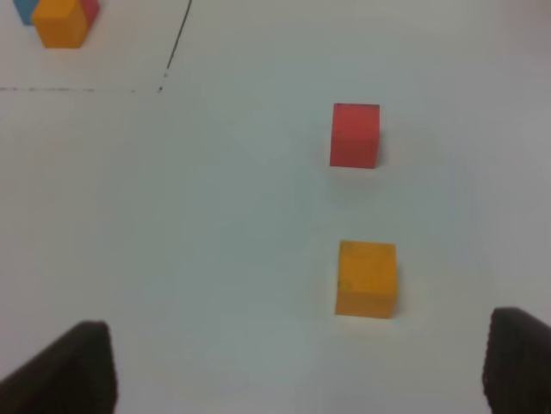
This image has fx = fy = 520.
### Does the orange cube at (368, 278) measure less than 3 centimetres from side to side? Write 1 for yes and 0 for no.
0

### Which object, the orange cube at (368, 278) or the red cube at (355, 134), has more distance to the camera?
The red cube.

